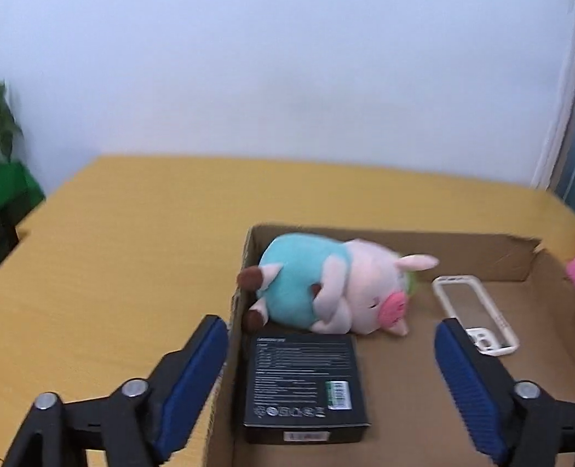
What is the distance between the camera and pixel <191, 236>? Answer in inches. 20.6 inches
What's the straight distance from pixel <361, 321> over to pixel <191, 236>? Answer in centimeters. 30.7 centimeters
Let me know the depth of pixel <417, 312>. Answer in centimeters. 39.6 centimeters
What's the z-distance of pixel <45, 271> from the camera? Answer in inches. 16.4 inches
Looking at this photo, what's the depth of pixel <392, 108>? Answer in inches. 29.8 inches
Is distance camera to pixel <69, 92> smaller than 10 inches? no
